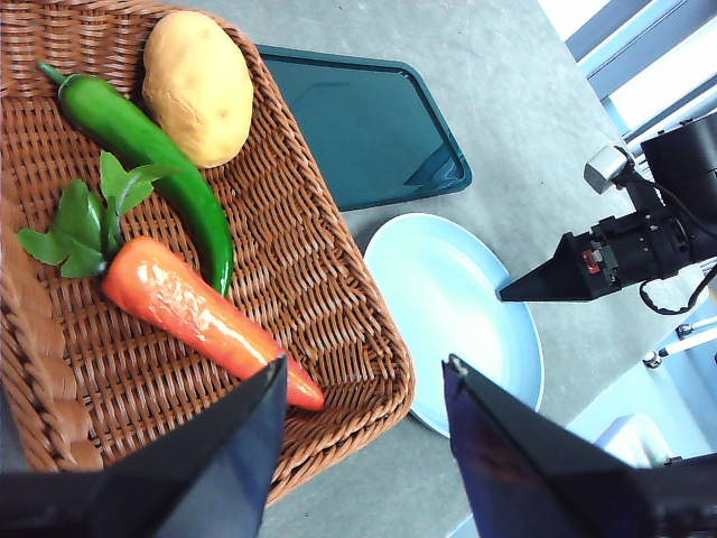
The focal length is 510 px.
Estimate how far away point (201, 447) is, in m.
0.071
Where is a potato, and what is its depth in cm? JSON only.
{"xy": [199, 84], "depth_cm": 29.8}
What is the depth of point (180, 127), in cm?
30.5
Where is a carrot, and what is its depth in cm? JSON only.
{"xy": [199, 316], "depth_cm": 26.4}
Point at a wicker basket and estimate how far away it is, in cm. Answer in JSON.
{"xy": [326, 280], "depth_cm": 32.9}
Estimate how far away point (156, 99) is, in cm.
30.5
